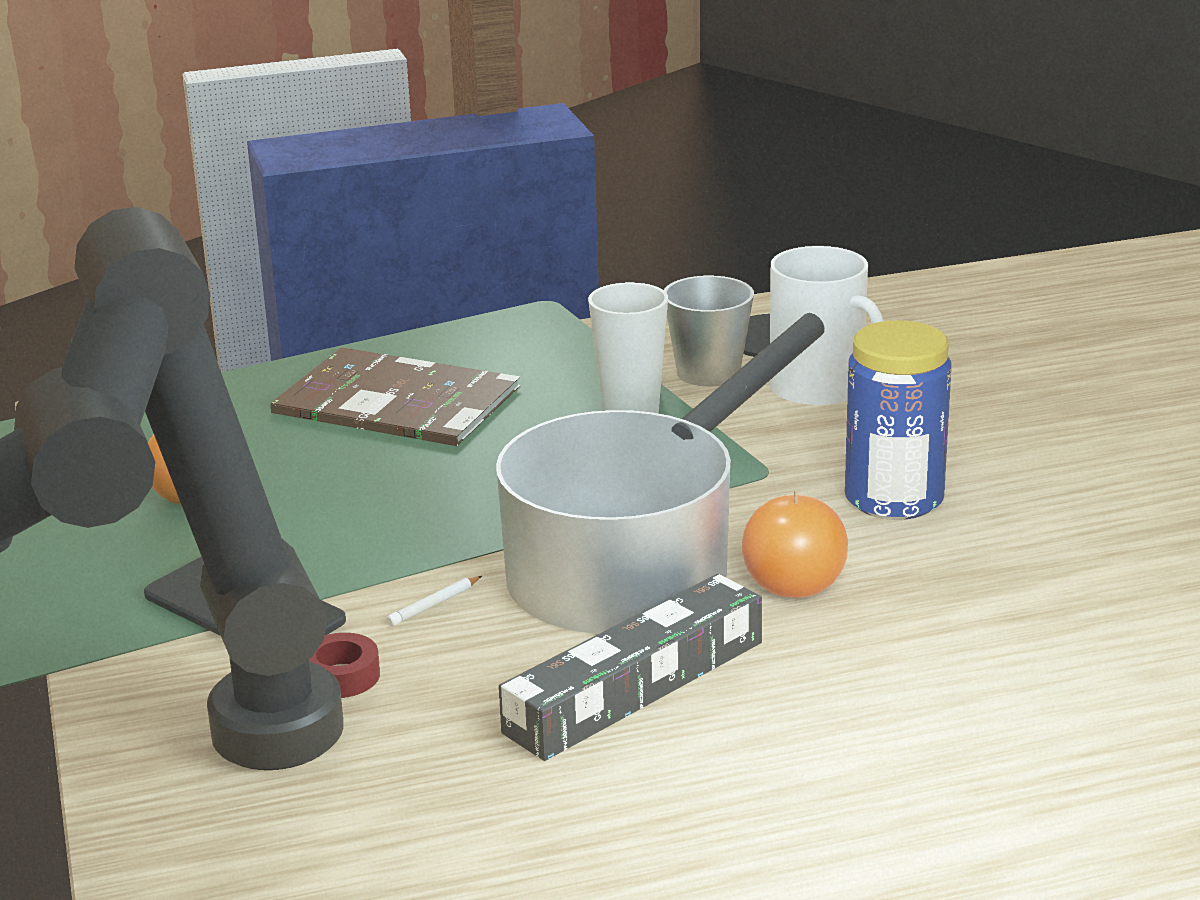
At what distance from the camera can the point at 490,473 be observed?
1709mm

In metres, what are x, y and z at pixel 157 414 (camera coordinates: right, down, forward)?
(-0.263, -0.021, 1.244)

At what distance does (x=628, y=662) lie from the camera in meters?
1.38

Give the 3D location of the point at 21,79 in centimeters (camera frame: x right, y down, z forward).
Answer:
(-120.2, -77.0, 434.7)

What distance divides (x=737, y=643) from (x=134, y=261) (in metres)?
0.51

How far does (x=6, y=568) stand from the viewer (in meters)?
1.59

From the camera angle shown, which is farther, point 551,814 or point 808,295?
point 808,295

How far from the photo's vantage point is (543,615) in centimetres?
150.2

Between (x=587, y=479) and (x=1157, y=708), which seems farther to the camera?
(x=587, y=479)

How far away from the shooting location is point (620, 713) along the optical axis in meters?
1.39

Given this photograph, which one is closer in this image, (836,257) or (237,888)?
(237,888)

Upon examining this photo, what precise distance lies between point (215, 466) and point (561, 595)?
1.034ft

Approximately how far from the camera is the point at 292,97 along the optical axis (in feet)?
11.32

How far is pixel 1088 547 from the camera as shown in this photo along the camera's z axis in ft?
5.18

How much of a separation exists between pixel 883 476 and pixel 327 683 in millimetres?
475

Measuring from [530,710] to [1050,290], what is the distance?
88.3 cm

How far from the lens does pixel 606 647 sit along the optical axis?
4.598 feet
